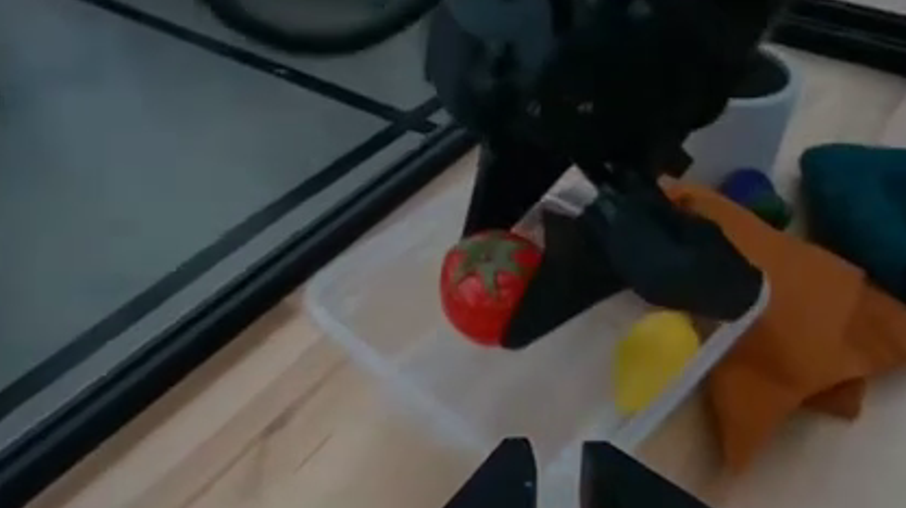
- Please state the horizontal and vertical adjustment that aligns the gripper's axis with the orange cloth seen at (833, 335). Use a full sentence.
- The sideways and vertical offset from the gripper's axis to the orange cloth seen at (833, 335) is 15.0cm right and 4.8cm down.
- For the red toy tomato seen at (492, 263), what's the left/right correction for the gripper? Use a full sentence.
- Centering the tool tip on the red toy tomato seen at (492, 263) calls for a sideways translation of 1.2cm left.
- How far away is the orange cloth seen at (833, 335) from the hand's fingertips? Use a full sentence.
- From the end effector fingertips to the orange cloth seen at (833, 335) it is 27.0cm.
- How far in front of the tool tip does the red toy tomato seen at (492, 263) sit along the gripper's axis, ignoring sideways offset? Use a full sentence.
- The approach depth from the fingertips to the red toy tomato seen at (492, 263) is about 21.3cm.
